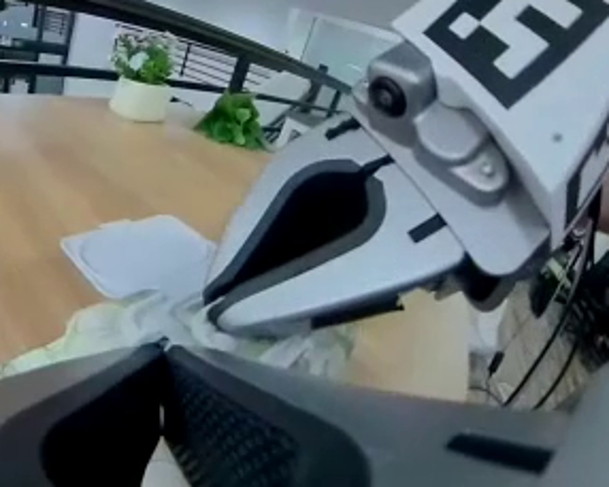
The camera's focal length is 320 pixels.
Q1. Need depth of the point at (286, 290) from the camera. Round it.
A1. 14cm

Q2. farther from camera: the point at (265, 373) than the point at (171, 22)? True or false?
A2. false

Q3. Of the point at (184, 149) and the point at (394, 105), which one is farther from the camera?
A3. the point at (184, 149)

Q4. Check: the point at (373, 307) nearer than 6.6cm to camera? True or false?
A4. false

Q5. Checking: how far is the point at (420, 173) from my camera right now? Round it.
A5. 14cm

